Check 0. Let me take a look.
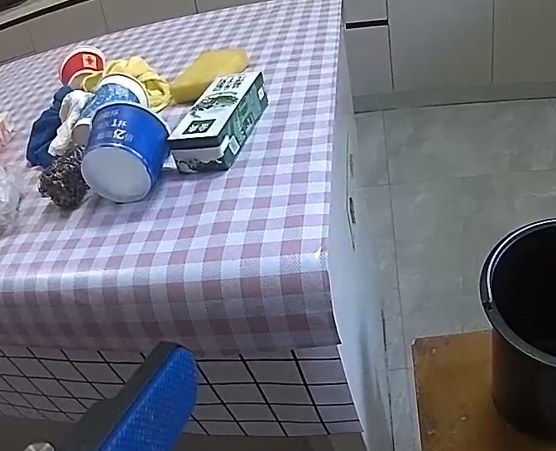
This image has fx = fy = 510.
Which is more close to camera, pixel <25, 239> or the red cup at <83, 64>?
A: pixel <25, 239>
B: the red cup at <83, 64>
A: pixel <25, 239>
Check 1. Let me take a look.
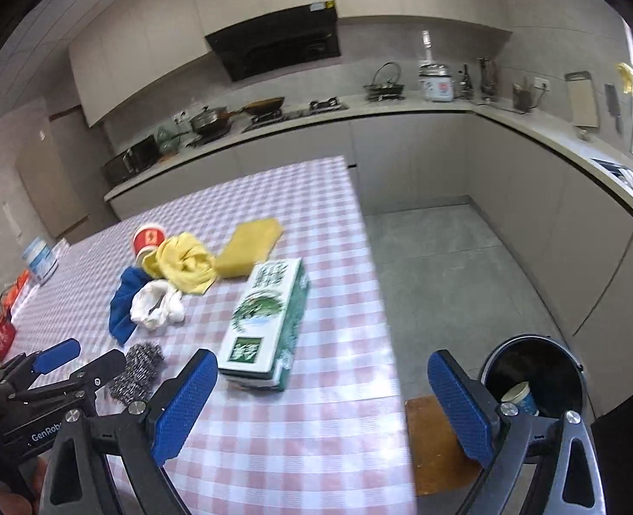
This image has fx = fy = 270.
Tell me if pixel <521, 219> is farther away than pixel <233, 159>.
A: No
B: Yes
A: No
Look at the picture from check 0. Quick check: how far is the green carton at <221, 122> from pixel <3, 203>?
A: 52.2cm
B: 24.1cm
B: 24.1cm
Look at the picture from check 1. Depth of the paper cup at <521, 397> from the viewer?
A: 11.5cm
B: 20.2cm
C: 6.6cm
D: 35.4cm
D: 35.4cm
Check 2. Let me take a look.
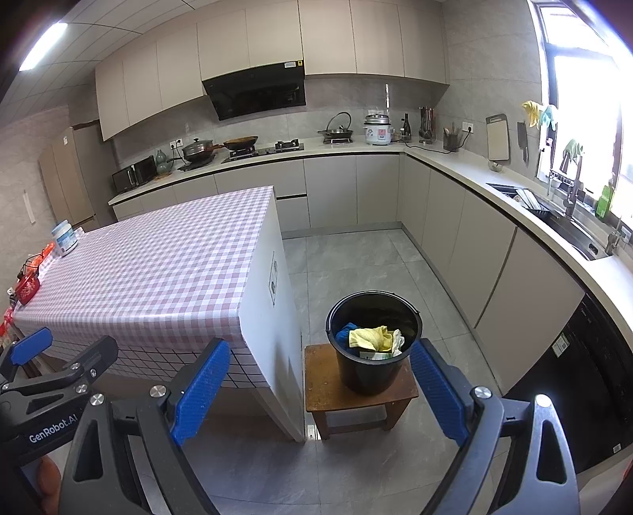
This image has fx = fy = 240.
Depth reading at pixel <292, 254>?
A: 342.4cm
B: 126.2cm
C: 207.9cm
C: 207.9cm
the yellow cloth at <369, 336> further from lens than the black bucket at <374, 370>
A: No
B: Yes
B: Yes
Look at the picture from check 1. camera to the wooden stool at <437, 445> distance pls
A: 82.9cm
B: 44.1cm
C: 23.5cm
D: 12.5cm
B: 44.1cm
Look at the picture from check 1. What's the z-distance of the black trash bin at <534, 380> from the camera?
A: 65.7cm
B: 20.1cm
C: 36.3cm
C: 36.3cm
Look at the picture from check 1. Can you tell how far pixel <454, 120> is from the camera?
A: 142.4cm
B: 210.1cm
A: 142.4cm
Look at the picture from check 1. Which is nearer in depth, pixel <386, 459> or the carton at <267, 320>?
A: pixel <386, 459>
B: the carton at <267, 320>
A: pixel <386, 459>
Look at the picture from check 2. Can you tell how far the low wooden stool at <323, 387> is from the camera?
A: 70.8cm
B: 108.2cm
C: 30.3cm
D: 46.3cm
A: 70.8cm
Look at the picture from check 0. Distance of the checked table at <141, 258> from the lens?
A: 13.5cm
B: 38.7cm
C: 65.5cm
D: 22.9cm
B: 38.7cm
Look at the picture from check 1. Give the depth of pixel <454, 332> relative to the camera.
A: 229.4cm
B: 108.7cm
B: 108.7cm
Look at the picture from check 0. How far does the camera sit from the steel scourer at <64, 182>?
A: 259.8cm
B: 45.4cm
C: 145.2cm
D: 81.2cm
B: 45.4cm
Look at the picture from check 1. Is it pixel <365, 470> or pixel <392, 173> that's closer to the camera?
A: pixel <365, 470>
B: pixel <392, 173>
A: pixel <365, 470>
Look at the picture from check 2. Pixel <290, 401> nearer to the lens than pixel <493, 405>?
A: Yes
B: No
B: No
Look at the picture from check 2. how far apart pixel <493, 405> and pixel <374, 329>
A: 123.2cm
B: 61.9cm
B: 61.9cm
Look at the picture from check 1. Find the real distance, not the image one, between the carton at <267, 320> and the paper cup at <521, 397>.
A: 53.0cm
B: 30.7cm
A: 53.0cm
